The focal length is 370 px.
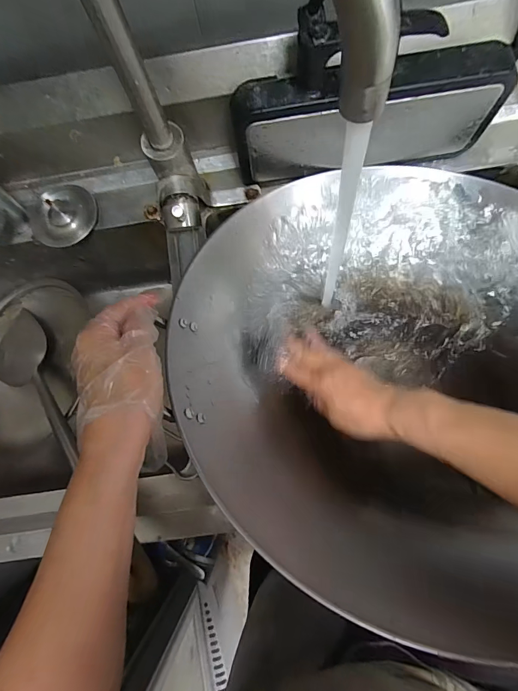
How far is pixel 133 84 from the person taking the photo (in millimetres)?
309

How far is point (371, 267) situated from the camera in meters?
0.497

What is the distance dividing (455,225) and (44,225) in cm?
53.3

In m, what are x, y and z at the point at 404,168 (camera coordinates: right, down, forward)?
(0.181, -0.219, 0.458)

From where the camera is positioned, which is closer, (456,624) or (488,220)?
(456,624)

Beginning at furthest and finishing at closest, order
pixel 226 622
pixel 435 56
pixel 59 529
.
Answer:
pixel 226 622 → pixel 435 56 → pixel 59 529

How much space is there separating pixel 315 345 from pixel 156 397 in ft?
0.787

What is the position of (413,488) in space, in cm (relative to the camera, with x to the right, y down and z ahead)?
(15.8, 14.5, 37.7)

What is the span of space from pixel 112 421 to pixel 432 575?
32.7 cm

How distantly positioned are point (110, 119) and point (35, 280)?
0.399m

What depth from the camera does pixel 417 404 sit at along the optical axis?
317 millimetres

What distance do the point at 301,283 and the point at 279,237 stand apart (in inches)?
2.55

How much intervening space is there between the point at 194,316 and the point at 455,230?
347 mm

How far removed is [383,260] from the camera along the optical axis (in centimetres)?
49.4

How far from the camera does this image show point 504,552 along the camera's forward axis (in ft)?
1.083

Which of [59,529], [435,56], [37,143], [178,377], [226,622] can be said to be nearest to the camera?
[59,529]

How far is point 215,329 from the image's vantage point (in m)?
0.389

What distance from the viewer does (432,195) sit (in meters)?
0.463

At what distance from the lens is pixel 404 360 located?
0.475 m

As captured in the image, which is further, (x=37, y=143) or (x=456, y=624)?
(x=37, y=143)

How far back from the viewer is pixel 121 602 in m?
0.245

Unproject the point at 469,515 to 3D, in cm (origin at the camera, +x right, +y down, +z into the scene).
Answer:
(20.0, 16.2, 35.3)

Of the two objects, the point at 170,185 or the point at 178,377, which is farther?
the point at 170,185
